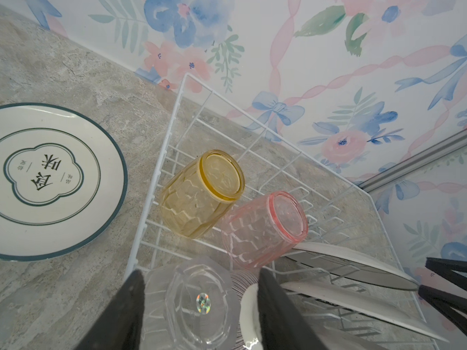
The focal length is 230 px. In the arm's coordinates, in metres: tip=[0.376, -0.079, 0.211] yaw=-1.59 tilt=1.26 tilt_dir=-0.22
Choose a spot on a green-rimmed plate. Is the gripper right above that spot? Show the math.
Green-rimmed plate: at (24, 180)
Where the gripper would land: (90, 337)
Gap right in the image ≈ -0.107 m
Gap up in the image ≈ 0.122 m
Image right, in the arm's axes = (cos(yaw), sin(yaw)) = (cos(-1.59), sin(-1.59)) = (-0.019, -1.000)
Image up, in the arm's axes = (-sin(yaw), cos(yaw)) = (1.000, -0.019)
Move = gap right × image right + gap up × image up = -0.107 × (-0.019, -1.000) + 0.122 × (1.000, -0.019) = (0.124, 0.105) m
Goal = tip + move = (0.376, -0.079) + (0.124, 0.105) = (0.500, 0.026) m
Length of the move = √(0.124² + 0.105²) = 0.162 m
Lined up (within 0.02 m)? 0.162 ≥ 0.02, so no
